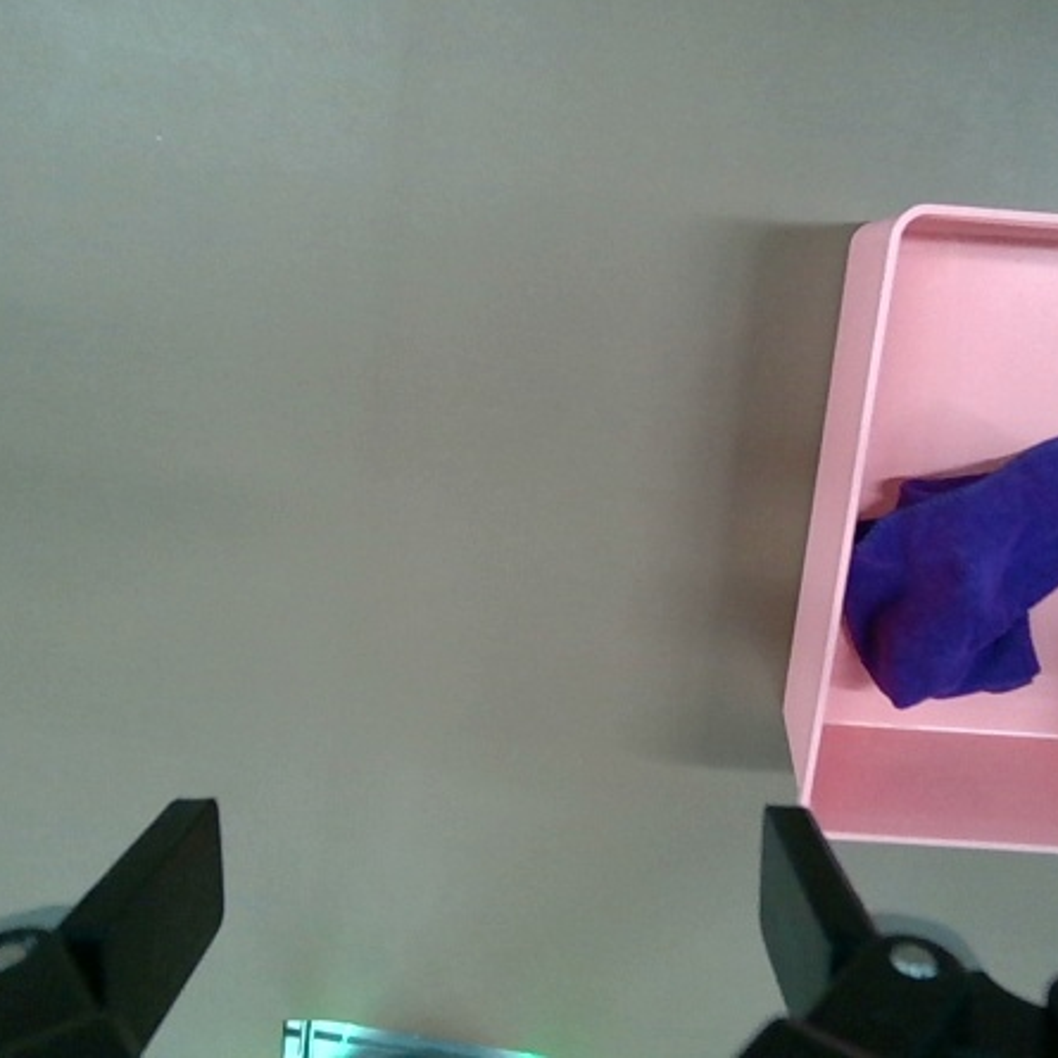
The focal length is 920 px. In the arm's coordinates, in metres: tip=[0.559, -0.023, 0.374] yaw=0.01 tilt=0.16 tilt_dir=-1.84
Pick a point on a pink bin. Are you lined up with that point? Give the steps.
Pink bin: at (1002, 331)
Going straight down, the gripper lands at: (564, 420)
Offset right in the image: about 0.238 m
Offset up in the image: about 0.049 m
Image right, in the arm's axes = (cos(yaw), sin(yaw)) = (cos(0.01), sin(0.01)) = (1.000, 0.010)
Image up, in the arm's axes = (-sin(yaw), cos(yaw)) = (-0.010, 1.000)
Move = offset right * image right + offset up * image up = 0.238 * (1.000, 0.010) + 0.049 * (-0.010, 1.000) = (0.238, 0.051) m
Goal = tip + move = (0.559, -0.023) + (0.238, 0.051) = (0.797, 0.028) m
Distance to move = sqrt(0.238^2 + 0.051^2) = 0.243 m
Lined up (within 0.02 m)? 0.243 >= 0.02, so no
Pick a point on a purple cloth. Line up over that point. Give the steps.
Purple cloth: at (949, 571)
Going straight down, the gripper lands at: (564, 420)
Offset right in the image: about 0.211 m
Offset up in the image: about -0.078 m
Image right, in the arm's axes = (cos(yaw), sin(yaw)) = (cos(0.01), sin(0.01)) = (1.000, 0.010)
Image up, in the arm's axes = (-sin(yaw), cos(yaw)) = (-0.010, 1.000)
Move = offset right * image right + offset up * image up = 0.211 * (1.000, 0.010) + (-0.078) * (-0.010, 1.000) = (0.212, -0.076) m
Goal = tip + move = (0.559, -0.023) + (0.212, -0.076) = (0.771, -0.099) m
Distance to move = sqrt(0.212^2 + (-0.076)^2) = 0.225 m
Already lined up (within 0.02 m)? 0.225 >= 0.02, so no
